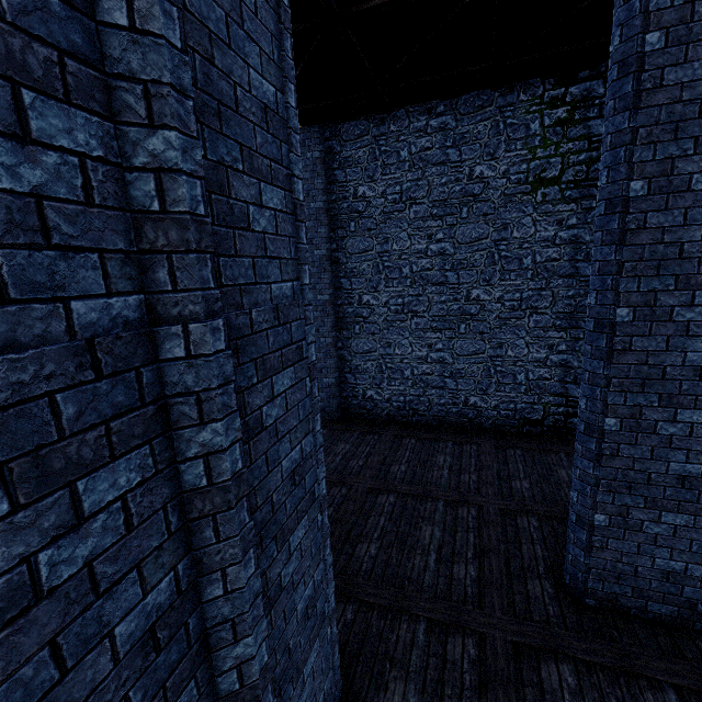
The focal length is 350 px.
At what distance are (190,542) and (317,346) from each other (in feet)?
34.9

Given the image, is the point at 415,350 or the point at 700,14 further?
the point at 415,350

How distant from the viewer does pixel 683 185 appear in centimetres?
402

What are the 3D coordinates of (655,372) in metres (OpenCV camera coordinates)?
(3.91, 0.27, 4.50)

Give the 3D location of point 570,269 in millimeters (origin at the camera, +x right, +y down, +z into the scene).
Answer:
(6148, -2284, 9812)

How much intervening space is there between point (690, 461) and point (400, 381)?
8.08 metres

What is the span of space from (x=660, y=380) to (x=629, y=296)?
1161mm

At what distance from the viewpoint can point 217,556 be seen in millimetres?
2102

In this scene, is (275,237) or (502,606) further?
(502,606)

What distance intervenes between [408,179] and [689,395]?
8891 mm

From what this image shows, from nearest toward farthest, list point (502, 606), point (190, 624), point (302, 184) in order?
1. point (190, 624)
2. point (302, 184)
3. point (502, 606)

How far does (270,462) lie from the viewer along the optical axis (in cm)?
280

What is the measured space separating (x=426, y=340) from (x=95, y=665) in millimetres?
10825

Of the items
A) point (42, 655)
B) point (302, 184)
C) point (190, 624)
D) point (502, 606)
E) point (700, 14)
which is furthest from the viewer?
point (502, 606)

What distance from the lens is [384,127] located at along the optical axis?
1060 centimetres

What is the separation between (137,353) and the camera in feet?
5.52

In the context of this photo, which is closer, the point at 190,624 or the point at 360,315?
the point at 190,624

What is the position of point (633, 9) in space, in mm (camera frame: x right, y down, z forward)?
(3142, -3801, 3904)

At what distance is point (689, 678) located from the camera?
14.5 feet

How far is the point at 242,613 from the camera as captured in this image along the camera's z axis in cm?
224

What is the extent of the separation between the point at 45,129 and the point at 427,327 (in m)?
10.8

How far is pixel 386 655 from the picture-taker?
490 cm

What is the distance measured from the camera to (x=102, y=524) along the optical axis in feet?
5.05
